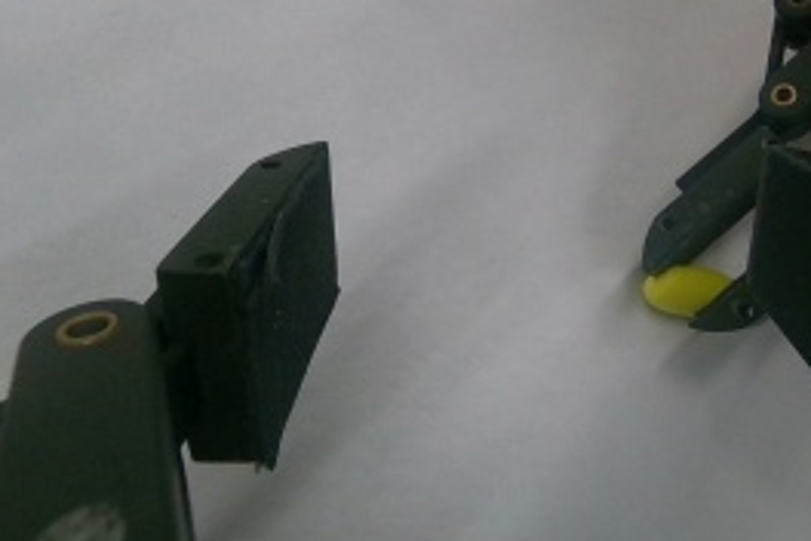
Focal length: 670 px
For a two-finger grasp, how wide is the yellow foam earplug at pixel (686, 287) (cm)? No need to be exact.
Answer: 1cm
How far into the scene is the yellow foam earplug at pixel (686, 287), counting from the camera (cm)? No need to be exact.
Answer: 15cm
